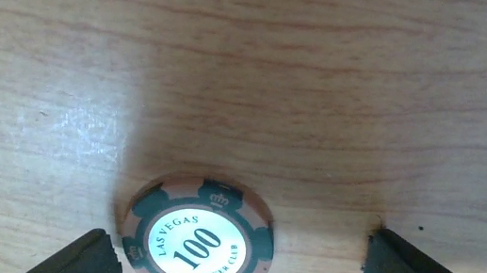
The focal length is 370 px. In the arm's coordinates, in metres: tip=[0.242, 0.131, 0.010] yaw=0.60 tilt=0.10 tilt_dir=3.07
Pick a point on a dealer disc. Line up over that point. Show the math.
Dealer disc: pixel (199, 232)
Spot straight below the gripper: (240, 248)
Gap right in the image ≈ -0.010 m
Gap up in the image ≈ 0.006 m
Image right, in the arm's axes = (cos(yaw), sin(yaw)) = (cos(0.60), sin(0.60)) = (0.825, 0.565)
Image up, in the arm's axes = (-sin(yaw), cos(yaw)) = (-0.565, 0.825)
Move = gap right × image right + gap up × image up = -0.010 × (0.825, 0.565) + 0.006 × (-0.565, 0.825) = (-0.012, -0.001) m
Target = tip + move = (0.242, 0.131) + (-0.012, -0.001) = (0.230, 0.130) m
Distance to move = √((-0.012)² + (-0.001)²) = 0.012 m
Lined up to begin with (within 0.02 m)? 0.012 < 0.02, so yes
